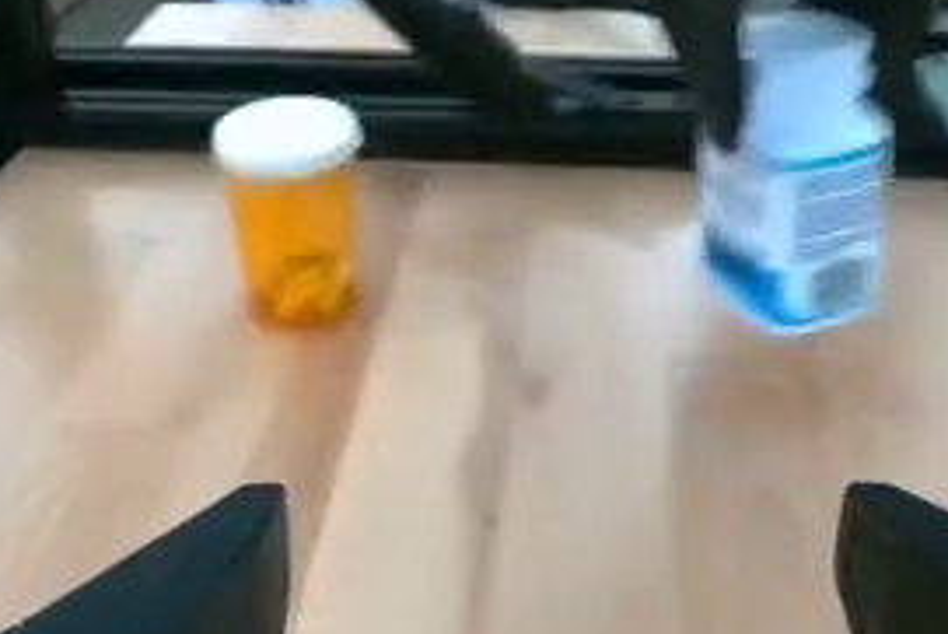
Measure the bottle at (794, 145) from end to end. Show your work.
Actual size ≈ 9.5 cm
Opposite edges: (794, 12), (794, 334)
Size in pixels = 334 − 12 = 322 px
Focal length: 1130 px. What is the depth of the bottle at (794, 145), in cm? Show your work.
Distance = focal length × actual size / size in pixels = 1130 × 9.5 / 322 = 33.3 cm
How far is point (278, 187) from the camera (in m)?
0.35
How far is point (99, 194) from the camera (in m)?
0.46
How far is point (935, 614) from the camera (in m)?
0.09
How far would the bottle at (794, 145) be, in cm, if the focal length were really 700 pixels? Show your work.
Distance = focal length × actual size / size in pixels = 700 × 9.5 / 322 = 20.7 cm
